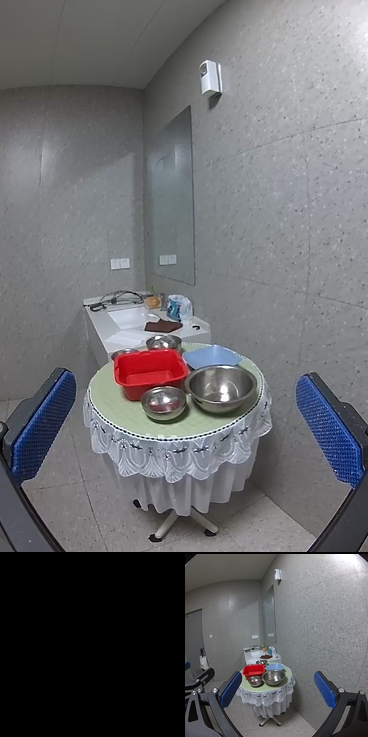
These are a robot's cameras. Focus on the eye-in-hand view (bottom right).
Calculate the distance from the spot at pixel (246, 681) to the round table at (265, 690). [millimeters] About 232 millimetres apart.
Of the steel bowls at (274, 677) and the round table at (265, 690), which one is farther from the camera? The more distant is the steel bowls.
For the spot at pixel (209, 609) and the spot at pixel (316, 604), how much farther from the camera is the first (millimeters)? The spot at pixel (209, 609) sits 1065 millimetres further back.
Need depth of the spot at pixel (289, 623) from the camera. [millimeters] Roughly 1121 millimetres from the viewpoint.
